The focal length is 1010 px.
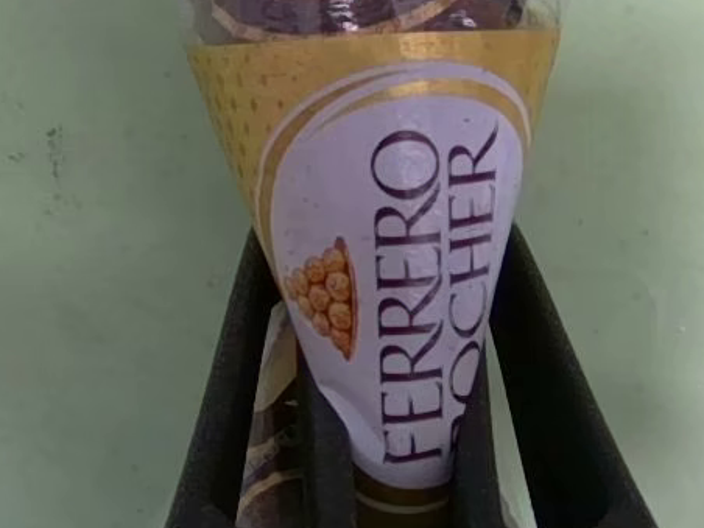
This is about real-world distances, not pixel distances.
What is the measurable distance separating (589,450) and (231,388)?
30 mm

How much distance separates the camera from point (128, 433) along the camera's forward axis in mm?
134

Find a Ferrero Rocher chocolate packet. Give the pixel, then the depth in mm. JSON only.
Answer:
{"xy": [393, 83], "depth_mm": 70}

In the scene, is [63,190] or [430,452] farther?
[63,190]

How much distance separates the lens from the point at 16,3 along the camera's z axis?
0.119m

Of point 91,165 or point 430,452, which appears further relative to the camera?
point 91,165

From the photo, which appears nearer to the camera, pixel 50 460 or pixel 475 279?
pixel 475 279

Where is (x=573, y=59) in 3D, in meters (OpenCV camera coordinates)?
(0.026, -0.024, 0.122)

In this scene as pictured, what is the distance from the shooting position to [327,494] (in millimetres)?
76

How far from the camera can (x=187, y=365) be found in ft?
0.430

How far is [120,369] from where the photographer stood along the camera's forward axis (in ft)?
0.430

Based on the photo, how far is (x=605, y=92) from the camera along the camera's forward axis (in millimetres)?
123

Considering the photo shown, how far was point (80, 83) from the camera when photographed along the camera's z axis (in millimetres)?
121

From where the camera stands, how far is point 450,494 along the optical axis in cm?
8.3

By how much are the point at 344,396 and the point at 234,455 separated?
11mm

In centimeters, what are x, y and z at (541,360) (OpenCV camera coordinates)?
(1.7, 0.9, 9.1)

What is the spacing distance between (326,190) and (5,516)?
0.289 ft

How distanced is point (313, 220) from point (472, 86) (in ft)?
0.049
